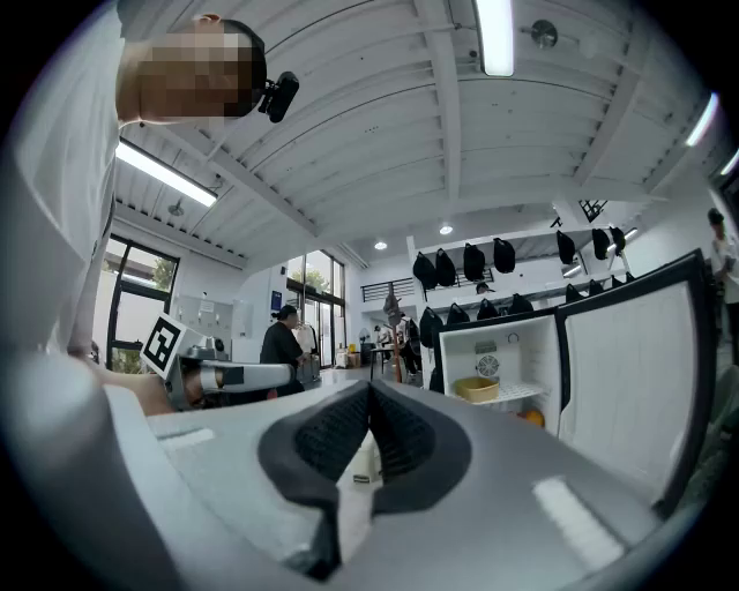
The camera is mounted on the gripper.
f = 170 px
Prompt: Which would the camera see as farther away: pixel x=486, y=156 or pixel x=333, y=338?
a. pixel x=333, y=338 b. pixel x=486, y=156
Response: a

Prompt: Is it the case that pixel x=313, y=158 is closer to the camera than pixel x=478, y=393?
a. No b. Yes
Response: a

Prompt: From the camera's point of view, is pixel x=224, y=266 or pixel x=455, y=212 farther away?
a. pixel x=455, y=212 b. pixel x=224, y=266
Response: b

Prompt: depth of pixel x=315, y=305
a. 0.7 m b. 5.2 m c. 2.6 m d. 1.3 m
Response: b

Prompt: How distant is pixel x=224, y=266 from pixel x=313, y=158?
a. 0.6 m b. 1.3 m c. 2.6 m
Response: c

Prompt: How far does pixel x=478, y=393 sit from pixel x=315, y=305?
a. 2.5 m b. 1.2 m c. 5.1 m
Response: c

